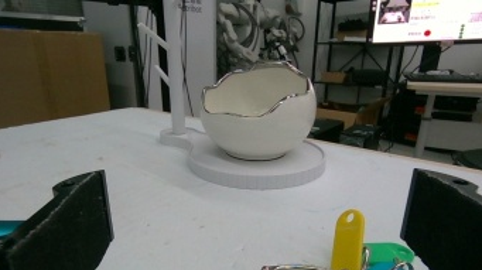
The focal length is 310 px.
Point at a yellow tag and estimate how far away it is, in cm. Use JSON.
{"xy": [347, 255], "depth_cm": 18.7}
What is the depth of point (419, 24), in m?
1.428
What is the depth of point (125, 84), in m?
2.621
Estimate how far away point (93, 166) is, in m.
0.382
